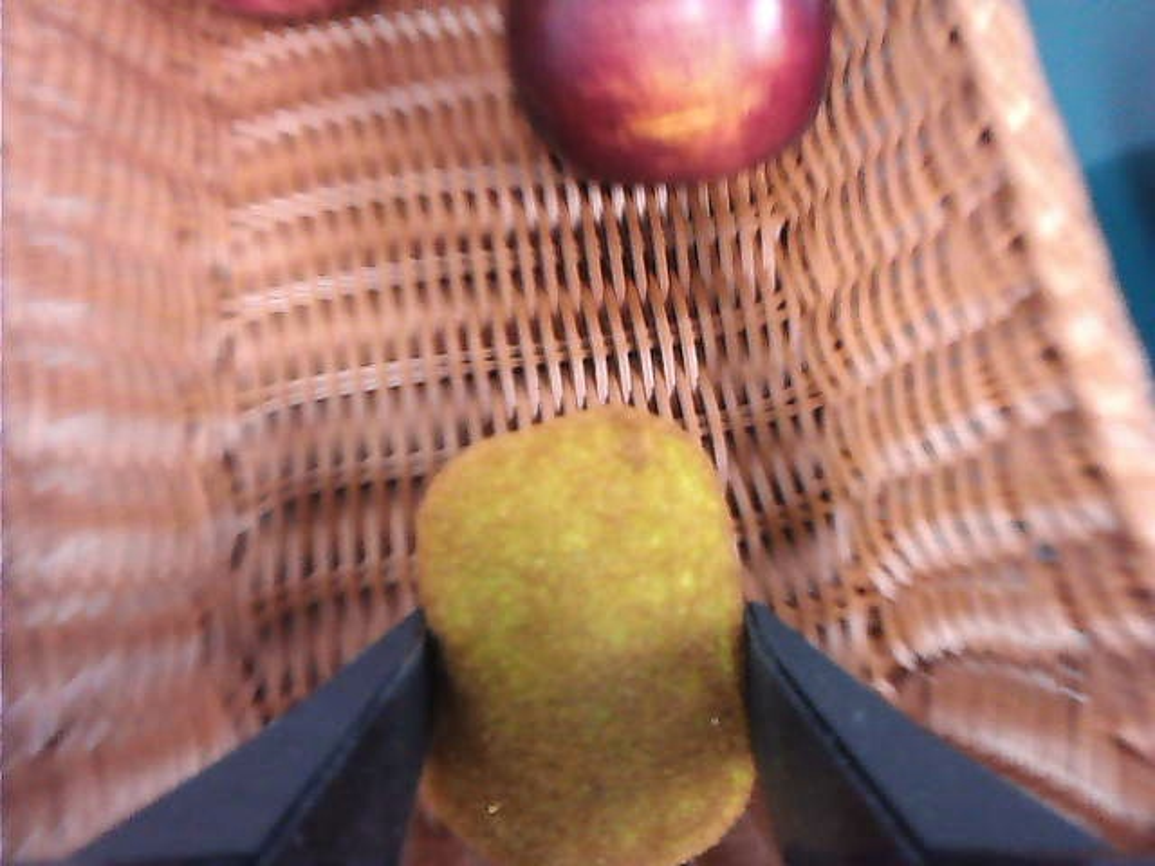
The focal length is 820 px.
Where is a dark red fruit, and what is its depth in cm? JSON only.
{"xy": [670, 73], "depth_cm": 15.1}
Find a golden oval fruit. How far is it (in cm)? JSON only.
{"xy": [587, 650], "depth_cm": 10.4}
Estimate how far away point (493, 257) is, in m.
0.194
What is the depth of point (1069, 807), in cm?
13.5
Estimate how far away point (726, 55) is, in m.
0.150
